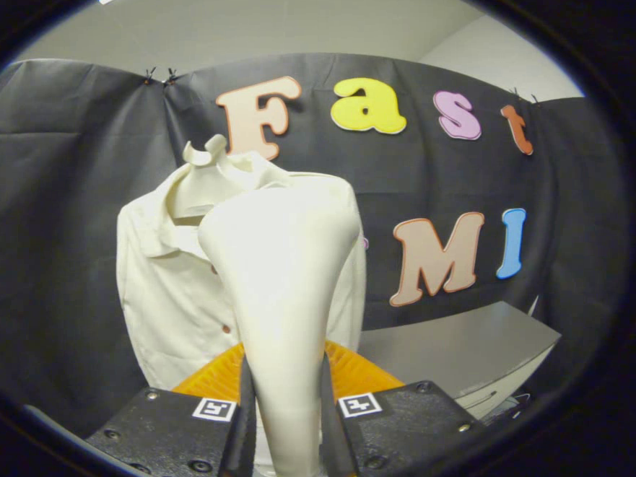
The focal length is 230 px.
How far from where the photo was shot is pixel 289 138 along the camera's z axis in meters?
0.45

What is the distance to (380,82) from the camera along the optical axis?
1.427ft

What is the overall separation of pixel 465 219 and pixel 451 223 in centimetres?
5.0

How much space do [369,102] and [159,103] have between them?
57.0 cm

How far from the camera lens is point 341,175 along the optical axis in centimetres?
47.1

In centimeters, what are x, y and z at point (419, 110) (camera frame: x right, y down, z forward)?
(26.7, -36.0, 45.1)

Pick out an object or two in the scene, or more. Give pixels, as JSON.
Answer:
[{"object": "hanger", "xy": [203, 159]}, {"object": "cream garment steamer", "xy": [283, 273]}, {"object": "hanging shirt", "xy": [167, 288]}, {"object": "grey table", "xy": [471, 346]}]

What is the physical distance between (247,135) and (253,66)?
250 millimetres

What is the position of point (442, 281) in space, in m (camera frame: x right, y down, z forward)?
(0.325, 0.125, 0.531)

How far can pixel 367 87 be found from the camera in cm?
43.8

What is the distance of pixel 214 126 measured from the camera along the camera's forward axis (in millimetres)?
446

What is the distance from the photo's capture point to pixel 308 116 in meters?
0.45

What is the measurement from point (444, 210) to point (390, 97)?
1.108 feet

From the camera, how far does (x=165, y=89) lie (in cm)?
41.9

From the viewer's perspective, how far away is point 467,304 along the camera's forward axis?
558mm
